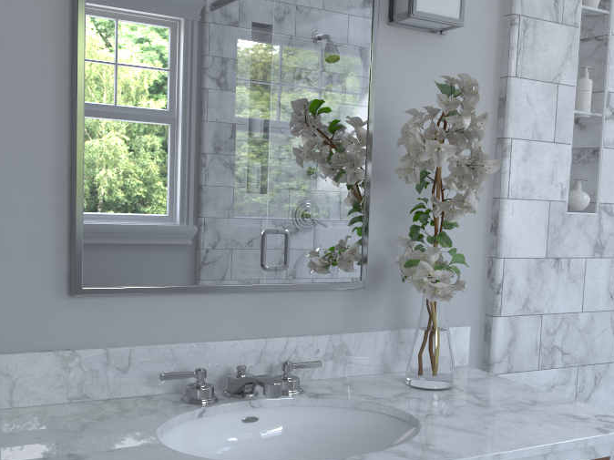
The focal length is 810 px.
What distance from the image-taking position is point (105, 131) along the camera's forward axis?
1676mm

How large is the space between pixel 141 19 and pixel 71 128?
264 mm

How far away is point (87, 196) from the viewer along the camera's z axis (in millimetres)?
1667

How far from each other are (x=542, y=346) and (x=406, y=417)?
3162 mm

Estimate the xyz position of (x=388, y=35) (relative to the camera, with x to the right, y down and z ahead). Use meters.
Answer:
(0.20, -0.48, 2.00)

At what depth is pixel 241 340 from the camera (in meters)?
1.85

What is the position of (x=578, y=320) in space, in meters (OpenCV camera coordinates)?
(1.57, 0.52, 4.55)

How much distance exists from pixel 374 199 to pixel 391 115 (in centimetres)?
21

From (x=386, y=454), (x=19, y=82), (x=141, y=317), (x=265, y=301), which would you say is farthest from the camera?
(x=265, y=301)

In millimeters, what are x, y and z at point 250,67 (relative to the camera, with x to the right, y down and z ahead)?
(-121, -355, 1814)

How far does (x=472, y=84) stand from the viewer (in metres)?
1.64

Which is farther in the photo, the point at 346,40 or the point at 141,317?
the point at 346,40

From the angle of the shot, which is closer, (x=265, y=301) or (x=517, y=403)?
(x=517, y=403)

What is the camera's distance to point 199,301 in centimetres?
182

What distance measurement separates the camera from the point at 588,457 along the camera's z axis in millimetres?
1536

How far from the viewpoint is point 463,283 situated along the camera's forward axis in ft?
5.73

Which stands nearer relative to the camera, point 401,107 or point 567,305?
point 401,107

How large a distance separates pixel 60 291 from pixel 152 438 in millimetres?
401

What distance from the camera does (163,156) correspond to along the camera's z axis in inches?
68.3

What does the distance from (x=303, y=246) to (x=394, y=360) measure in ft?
1.33

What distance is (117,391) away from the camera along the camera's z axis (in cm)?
172

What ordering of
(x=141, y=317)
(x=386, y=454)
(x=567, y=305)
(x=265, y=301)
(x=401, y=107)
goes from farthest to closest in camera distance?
1. (x=567, y=305)
2. (x=401, y=107)
3. (x=265, y=301)
4. (x=141, y=317)
5. (x=386, y=454)

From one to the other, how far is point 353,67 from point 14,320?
0.94 meters
